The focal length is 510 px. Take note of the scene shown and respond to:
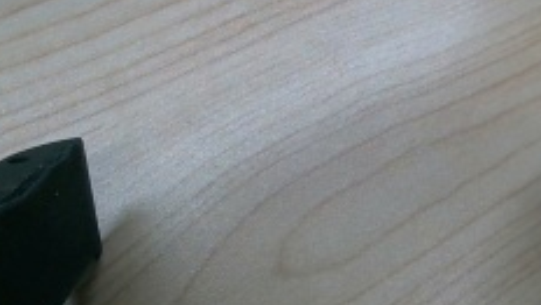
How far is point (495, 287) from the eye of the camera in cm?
9.3

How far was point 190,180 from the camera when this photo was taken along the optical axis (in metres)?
0.107

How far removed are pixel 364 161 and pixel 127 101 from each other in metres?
0.054

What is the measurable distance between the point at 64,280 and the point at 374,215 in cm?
5.7

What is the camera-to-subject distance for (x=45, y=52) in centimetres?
12.2

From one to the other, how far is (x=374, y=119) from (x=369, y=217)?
22 millimetres

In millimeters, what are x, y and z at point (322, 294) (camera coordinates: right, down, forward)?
(10, 27, 95)

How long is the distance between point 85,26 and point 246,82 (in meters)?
0.041

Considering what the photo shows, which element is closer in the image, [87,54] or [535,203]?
[535,203]

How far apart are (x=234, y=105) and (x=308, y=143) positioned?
0.061ft

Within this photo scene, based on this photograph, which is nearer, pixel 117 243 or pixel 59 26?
pixel 117 243

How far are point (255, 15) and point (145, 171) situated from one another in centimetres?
4.5

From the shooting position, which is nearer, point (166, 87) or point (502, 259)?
point (502, 259)

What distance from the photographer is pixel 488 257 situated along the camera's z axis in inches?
3.77

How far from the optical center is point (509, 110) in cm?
10.8

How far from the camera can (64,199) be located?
7.8 cm

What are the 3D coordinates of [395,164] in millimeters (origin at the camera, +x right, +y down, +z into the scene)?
(26, 2, 105)

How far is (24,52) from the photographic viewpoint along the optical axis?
122 mm

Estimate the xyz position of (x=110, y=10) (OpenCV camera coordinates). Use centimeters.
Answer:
(-3.8, -3.4, 12.5)

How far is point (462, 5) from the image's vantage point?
4.73 inches

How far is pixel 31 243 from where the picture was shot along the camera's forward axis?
71 millimetres
